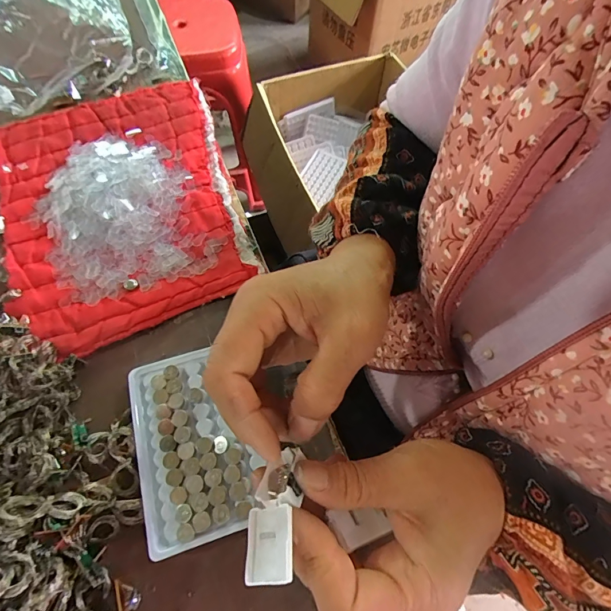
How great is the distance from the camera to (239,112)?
114.2cm

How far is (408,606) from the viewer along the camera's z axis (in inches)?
5.91

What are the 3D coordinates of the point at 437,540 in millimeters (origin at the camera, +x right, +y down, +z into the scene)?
(57, 102, 167)

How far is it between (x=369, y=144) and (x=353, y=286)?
173 millimetres

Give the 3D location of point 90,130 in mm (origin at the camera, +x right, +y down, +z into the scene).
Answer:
(-242, -197, 434)

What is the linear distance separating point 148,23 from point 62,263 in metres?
0.423

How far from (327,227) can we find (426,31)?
1.461m

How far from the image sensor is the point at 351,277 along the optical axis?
0.645ft

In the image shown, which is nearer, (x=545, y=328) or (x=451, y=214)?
(x=451, y=214)

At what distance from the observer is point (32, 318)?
32.7 cm

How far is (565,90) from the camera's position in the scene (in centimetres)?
13.2

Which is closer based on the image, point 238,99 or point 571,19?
point 571,19

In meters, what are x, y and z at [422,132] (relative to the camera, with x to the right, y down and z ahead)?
(0.090, -0.133, 0.297)

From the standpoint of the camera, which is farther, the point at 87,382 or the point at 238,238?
the point at 238,238

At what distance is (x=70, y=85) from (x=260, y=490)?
0.499m

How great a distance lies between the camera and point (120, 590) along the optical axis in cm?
24.3

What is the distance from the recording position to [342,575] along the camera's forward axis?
151 mm

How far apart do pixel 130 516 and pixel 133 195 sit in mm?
284

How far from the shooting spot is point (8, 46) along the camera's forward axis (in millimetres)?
478

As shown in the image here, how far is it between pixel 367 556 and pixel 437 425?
0.558 ft

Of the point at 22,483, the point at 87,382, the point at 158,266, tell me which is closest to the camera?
the point at 22,483

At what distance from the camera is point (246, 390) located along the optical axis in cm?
16.8

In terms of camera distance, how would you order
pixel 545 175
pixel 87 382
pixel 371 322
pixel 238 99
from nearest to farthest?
pixel 545 175 < pixel 371 322 < pixel 87 382 < pixel 238 99
